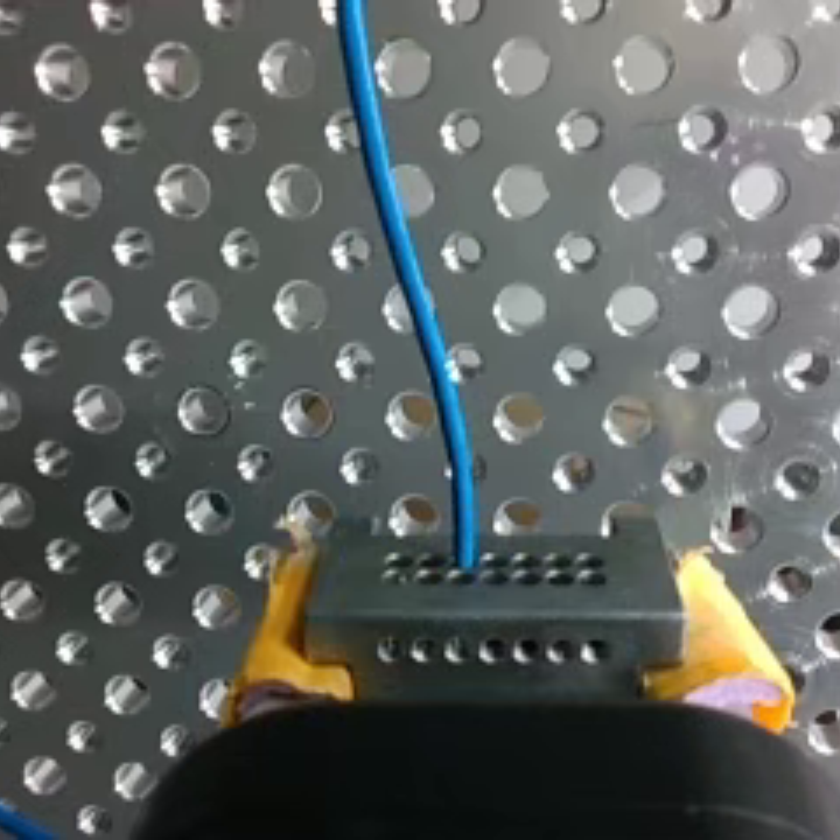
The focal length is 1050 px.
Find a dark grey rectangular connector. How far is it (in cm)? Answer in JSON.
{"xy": [547, 624], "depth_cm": 12.3}
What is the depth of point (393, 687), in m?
0.13
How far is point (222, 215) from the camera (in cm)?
18.8
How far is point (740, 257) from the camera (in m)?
0.18
